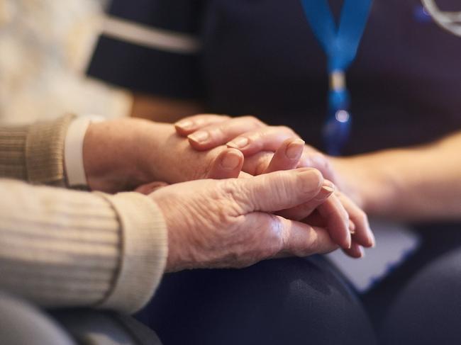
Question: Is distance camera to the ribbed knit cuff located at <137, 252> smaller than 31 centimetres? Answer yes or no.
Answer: No

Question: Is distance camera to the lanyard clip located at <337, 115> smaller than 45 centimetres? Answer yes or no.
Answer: No

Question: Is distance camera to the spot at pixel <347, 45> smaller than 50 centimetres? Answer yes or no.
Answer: No

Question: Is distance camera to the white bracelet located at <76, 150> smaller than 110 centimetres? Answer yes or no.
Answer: Yes

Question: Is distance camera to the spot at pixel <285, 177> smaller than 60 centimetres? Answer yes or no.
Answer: No

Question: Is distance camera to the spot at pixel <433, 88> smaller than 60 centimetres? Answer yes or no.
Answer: No

